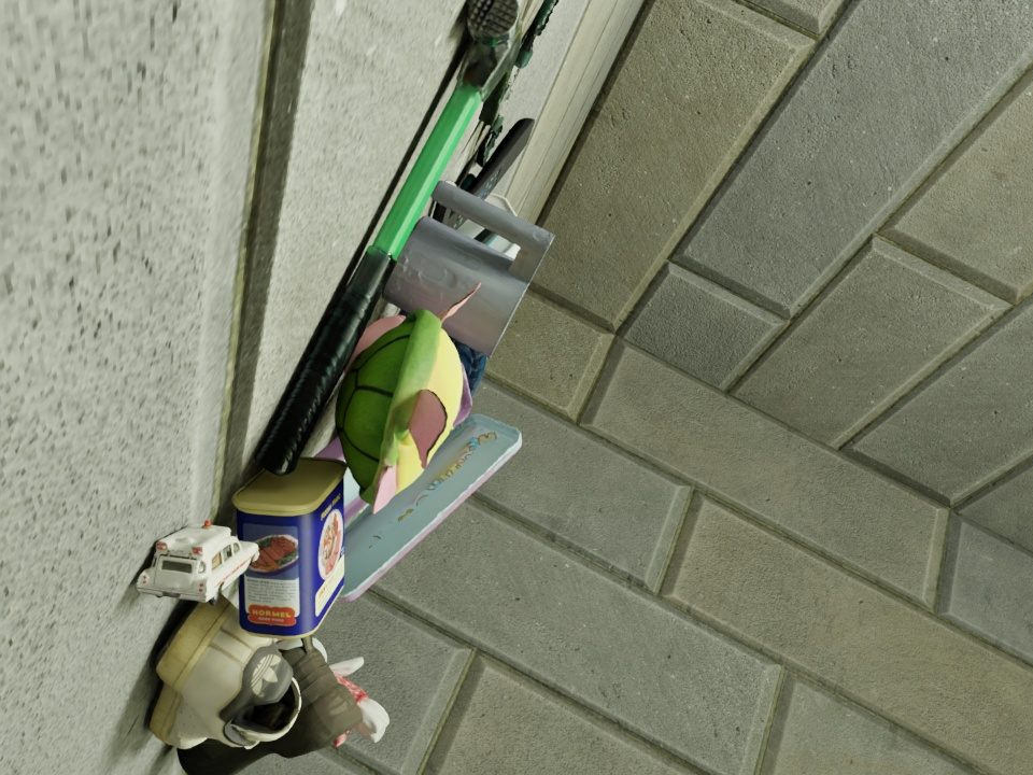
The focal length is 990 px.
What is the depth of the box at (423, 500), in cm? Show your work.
Opposite edges: (340, 598), (521, 433)
Physical size across the line of sight ≈ 20.1 cm
Apparent size = √((521 − 340)² + (598 − 433)²) = 245 px
Distance from the camera = focal length × physical size ÷ apparent size = 990 × 20.1 ÷ 245 = 81.2 cm
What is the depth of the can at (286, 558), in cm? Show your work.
Opposite edges: (301, 458), (299, 636)
Physical size across the line of sight ≈ 12.2 cm
Apparent size = √((301 − 299)² + (636 − 458)²) = 178 px
Distance from the camera = focal length × physical size ÷ apparent size = 990 × 12.2 ÷ 178 = 67.9 cm
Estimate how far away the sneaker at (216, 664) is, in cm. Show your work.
Opposite edges: (152, 709), (301, 709)
Physical size across the line of sight ≈ 11.3 cm
Apparent size = 301 − 152 = 149 px
Distance from the camera = focal length × physical size ÷ apparent size = 990 × 11.3 ÷ 149 = 75.1 cm
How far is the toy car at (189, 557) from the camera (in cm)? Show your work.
Opposite edges: (152, 554), (258, 554)
Physical size across the line of sight ≈ 6.0 cm
Apparent size = 258 − 152 = 106 px
Distance from the camera = focal length × physical size ÷ apparent size = 990 × 6.0 ÷ 106 = 56.0 cm
